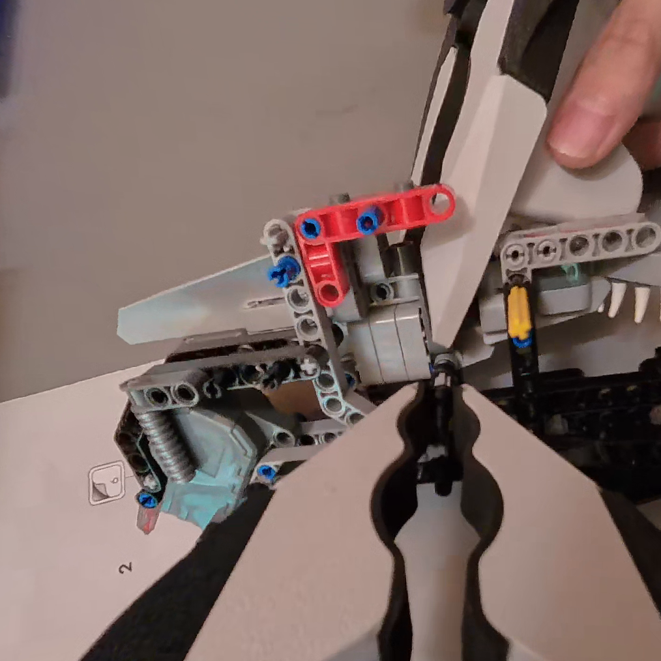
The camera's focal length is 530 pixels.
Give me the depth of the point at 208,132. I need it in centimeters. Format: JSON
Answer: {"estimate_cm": 29.7}
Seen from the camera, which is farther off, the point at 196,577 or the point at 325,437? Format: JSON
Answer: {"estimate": "point at 325,437"}
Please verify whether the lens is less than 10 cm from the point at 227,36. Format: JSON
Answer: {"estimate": false}
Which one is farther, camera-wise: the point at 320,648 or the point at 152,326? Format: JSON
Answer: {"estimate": "point at 152,326"}
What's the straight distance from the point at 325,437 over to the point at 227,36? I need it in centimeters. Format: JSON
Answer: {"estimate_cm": 24.2}
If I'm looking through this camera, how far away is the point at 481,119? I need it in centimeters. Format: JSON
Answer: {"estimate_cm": 13.8}
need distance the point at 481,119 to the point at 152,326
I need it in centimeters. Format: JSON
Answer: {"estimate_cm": 11.2}
